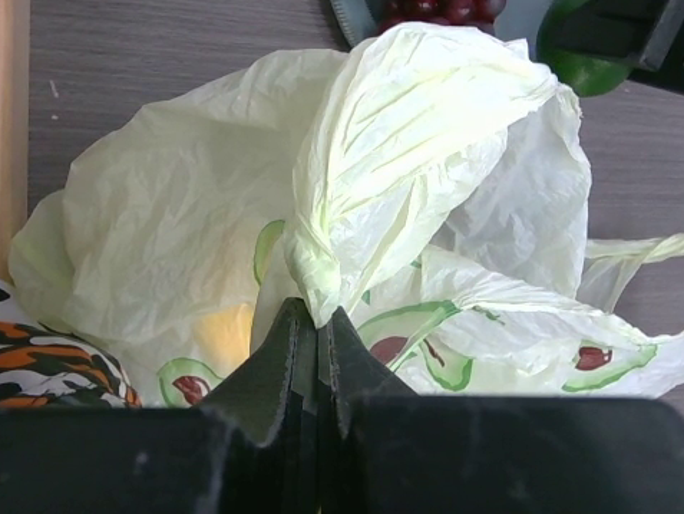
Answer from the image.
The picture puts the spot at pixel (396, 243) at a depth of 15.7 cm.
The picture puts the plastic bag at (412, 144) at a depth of 14.7 cm.
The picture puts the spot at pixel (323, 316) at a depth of 12.9 cm.
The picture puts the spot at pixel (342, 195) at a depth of 13.8 cm.
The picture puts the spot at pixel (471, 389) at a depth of 28.1 cm.
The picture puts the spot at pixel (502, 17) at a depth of 43.1 cm.
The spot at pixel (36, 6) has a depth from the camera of 33.1 cm.
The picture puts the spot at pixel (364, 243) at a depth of 15.0 cm.
